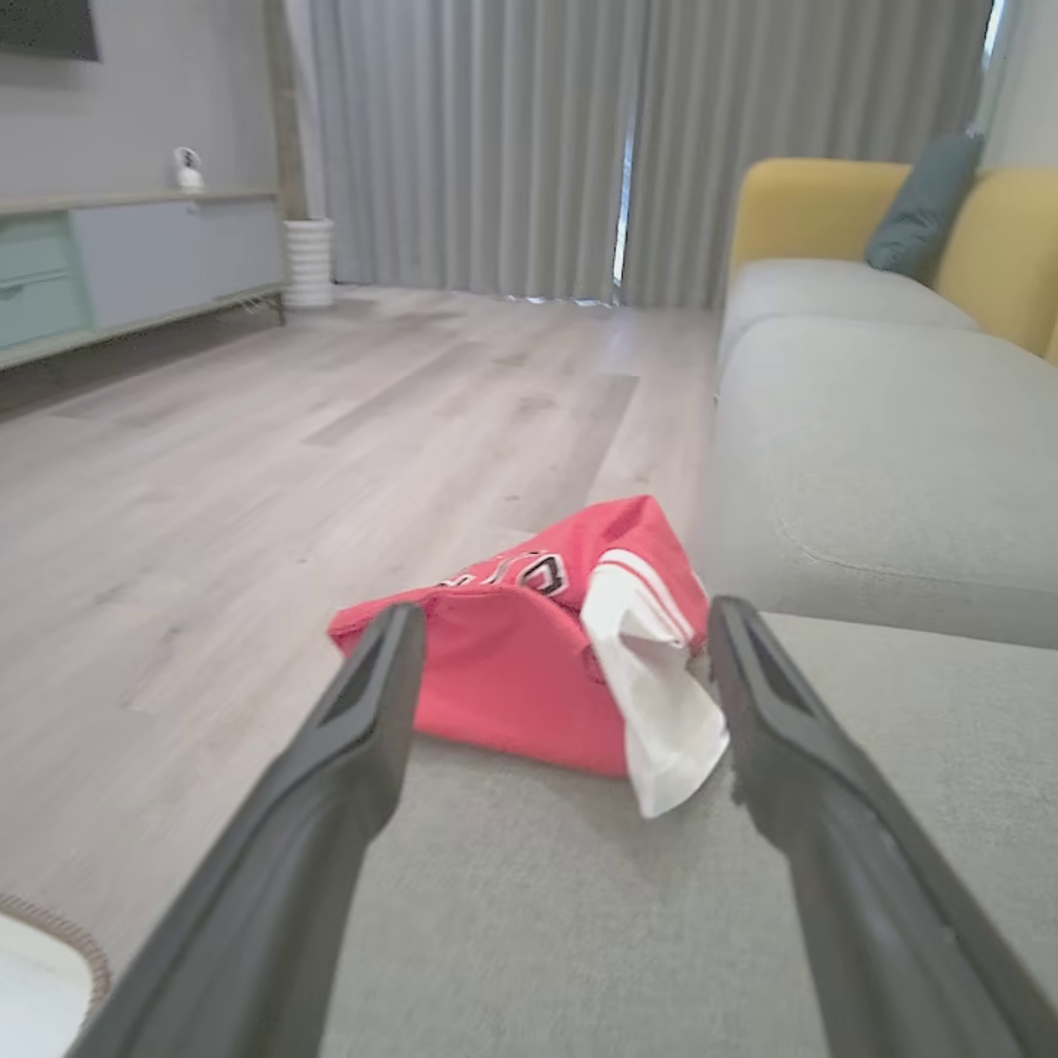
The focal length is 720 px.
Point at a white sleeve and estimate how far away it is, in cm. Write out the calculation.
Pixel: (637, 626)
Edges: (615, 551), (691, 795)
Apparent span = √((691 - 615)² + (795 - 551)²) = 256 px
True span ≈ 10.8 cm
Distance = focal length · true span / apparent span = 720 · 10.8 / 256 = 30.4 cm
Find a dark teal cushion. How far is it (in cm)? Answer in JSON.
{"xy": [910, 232], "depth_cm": 211.5}
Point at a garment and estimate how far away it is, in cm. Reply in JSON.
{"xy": [565, 626], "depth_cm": 30.1}
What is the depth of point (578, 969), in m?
0.243
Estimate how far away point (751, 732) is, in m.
0.082
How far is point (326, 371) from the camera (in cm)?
229.1
